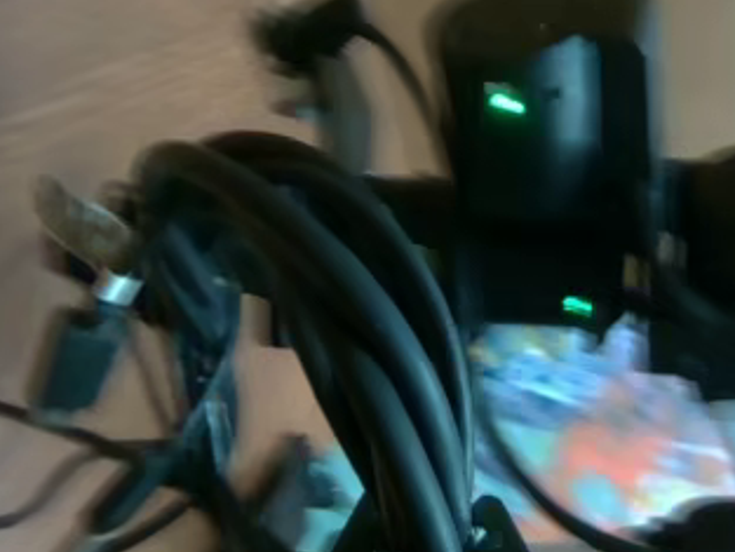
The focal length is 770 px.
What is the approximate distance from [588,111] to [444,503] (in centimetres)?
17.0

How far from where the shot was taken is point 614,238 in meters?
0.251

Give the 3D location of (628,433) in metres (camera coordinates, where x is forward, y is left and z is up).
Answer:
(1.117, -0.393, -0.237)

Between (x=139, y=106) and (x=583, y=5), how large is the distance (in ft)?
1.393

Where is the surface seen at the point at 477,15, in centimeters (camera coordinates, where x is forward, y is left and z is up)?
(22.8, -3.4, 7.9)

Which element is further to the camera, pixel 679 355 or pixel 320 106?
pixel 320 106

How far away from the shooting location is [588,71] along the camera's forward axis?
218 millimetres

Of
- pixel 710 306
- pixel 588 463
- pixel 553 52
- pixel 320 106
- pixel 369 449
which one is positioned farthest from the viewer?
pixel 588 463

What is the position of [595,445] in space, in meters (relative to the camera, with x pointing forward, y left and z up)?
(1.152, -0.353, -0.261)

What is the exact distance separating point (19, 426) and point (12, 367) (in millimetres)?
36

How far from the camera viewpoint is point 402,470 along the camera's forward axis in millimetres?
83

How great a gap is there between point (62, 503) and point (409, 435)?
0.484 m

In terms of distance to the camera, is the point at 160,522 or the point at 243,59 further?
the point at 243,59

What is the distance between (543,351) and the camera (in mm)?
1101

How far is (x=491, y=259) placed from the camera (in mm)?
268

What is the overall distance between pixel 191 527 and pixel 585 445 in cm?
72.6

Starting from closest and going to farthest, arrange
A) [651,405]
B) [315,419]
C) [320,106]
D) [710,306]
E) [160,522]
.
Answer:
[710,306] → [320,106] → [160,522] → [315,419] → [651,405]

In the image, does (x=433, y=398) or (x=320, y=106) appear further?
(x=320, y=106)

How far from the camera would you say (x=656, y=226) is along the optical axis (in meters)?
0.247

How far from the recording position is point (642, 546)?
0.425m

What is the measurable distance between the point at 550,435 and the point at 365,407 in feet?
3.769

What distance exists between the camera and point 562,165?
23.3cm

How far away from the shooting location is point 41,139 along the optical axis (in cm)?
49.9
